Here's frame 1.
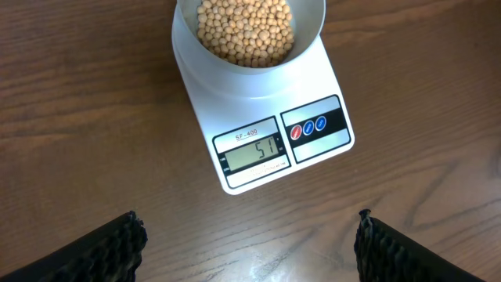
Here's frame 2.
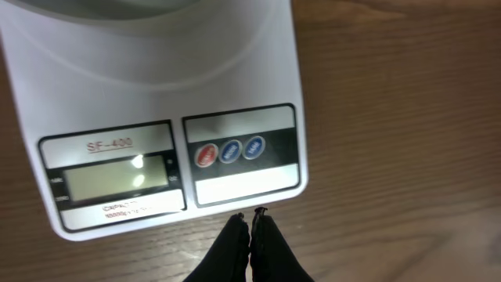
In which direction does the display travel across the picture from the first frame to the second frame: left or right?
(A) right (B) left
B
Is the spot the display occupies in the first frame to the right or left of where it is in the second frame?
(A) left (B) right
B
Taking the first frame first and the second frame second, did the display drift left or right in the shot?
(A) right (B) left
B
